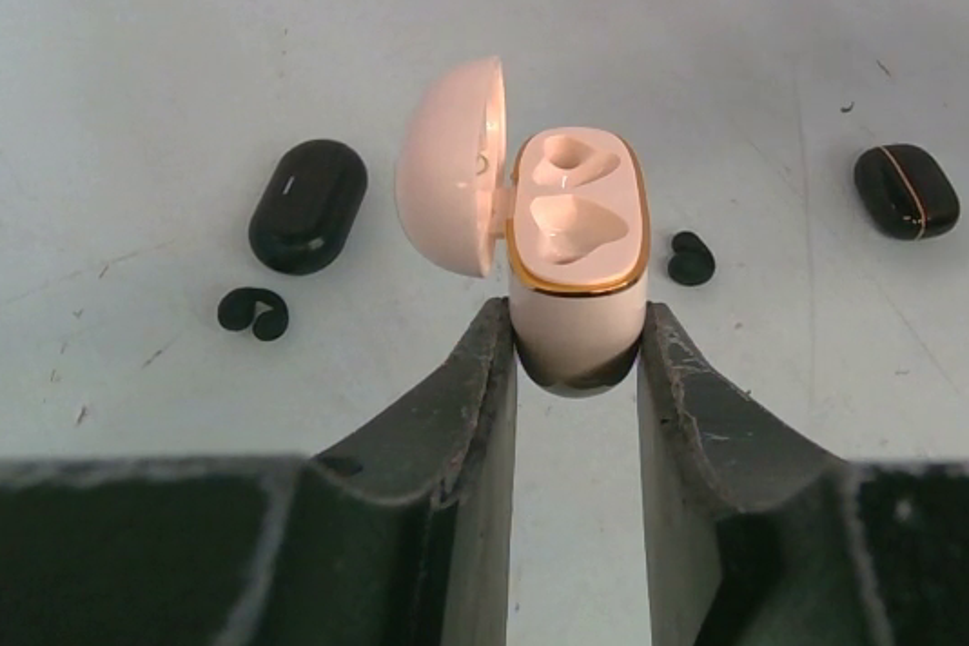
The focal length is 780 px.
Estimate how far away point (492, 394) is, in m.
0.099
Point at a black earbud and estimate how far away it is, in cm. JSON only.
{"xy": [254, 307], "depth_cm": 31.4}
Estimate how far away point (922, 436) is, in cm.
33.1
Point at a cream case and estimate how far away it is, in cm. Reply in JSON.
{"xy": [563, 211], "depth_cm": 13.2}
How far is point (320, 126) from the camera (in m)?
0.379
